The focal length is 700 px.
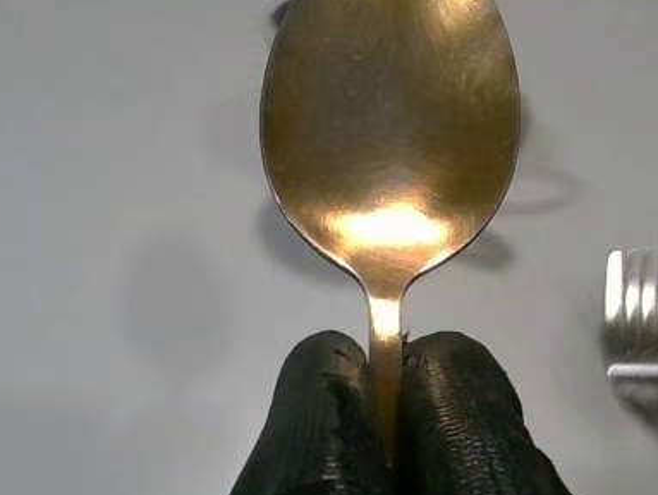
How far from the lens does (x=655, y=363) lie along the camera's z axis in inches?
8.74

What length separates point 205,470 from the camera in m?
0.204

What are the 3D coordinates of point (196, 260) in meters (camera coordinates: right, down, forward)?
(-0.054, 0.006, 0.282)

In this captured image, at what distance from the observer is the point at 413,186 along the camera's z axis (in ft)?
0.391

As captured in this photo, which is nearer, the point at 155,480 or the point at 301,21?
the point at 301,21

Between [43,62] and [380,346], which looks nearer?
[380,346]

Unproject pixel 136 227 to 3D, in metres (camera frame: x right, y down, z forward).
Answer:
(-0.083, -0.008, 0.301)

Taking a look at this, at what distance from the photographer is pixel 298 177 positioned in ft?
0.400

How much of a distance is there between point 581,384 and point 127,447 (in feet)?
0.488

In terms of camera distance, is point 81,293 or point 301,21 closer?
point 301,21

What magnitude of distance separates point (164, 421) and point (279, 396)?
15.1 cm

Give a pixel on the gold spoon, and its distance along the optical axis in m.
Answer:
[390,91], 0.122 m

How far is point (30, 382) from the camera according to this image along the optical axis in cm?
23.4

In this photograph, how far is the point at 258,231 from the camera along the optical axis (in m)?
0.296

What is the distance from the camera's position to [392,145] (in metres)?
0.120

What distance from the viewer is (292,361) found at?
0.092 m

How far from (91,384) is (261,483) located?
0.610ft
